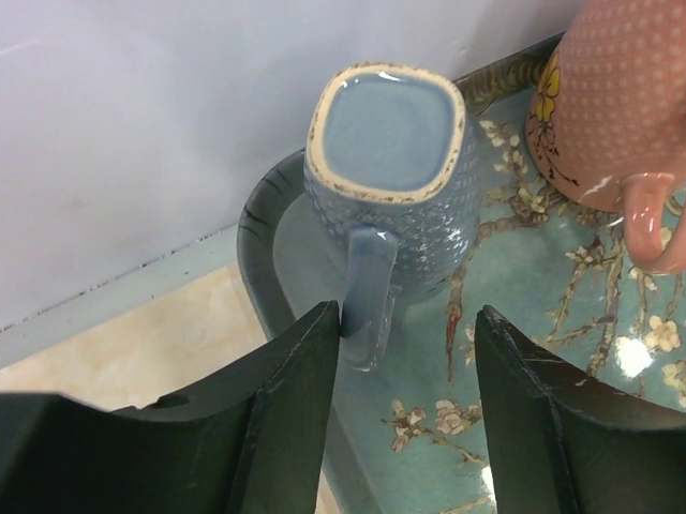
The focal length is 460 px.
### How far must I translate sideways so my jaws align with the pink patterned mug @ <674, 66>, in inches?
Right: 3.2in.

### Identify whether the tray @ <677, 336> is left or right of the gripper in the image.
Right.

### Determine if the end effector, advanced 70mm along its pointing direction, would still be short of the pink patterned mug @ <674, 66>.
No.

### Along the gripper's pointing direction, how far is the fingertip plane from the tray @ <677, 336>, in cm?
2.1cm.

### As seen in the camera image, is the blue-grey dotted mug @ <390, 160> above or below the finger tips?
Above.

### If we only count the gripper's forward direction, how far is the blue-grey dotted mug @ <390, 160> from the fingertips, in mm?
12mm.

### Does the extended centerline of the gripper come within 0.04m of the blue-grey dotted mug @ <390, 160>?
No.

